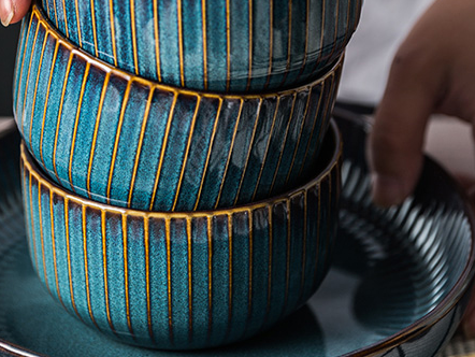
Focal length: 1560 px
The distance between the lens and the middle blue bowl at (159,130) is 54 cm.
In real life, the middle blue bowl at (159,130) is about 11 cm long.
